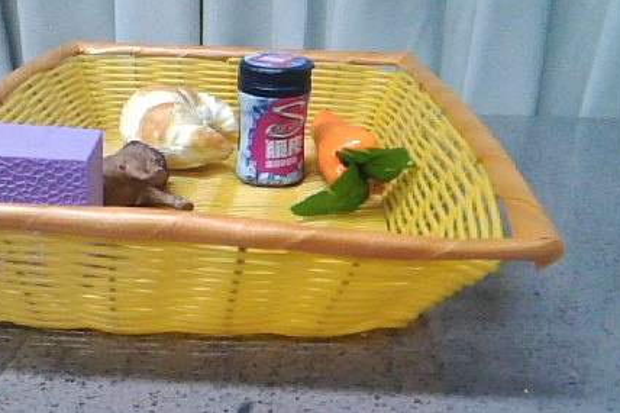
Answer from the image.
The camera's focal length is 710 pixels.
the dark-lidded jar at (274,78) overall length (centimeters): 8.4
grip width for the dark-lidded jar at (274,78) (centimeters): 4.1
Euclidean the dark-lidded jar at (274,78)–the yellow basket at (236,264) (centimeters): 23.0
